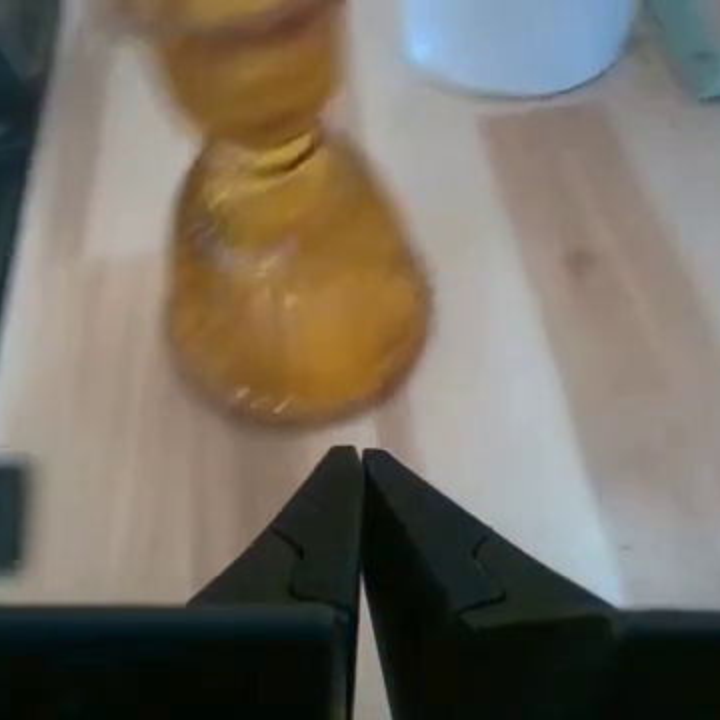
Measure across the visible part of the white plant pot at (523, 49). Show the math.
Real span ~ 6.5 cm
Edges: (405, 48), (623, 48)
Apparent span = 623 - 405 = 218 px
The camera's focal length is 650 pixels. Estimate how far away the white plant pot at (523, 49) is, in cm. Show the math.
Distance from the camera = focal length * real span / apparent span = 650 * 6.5 / 218 = 19.4 cm
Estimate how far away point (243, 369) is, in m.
0.149
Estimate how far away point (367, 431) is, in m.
0.151
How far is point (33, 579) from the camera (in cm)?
14.3
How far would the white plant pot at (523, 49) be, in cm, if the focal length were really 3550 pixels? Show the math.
Distance from the camera = focal length * real span / apparent span = 3550 * 6.5 / 218 = 105.8 cm
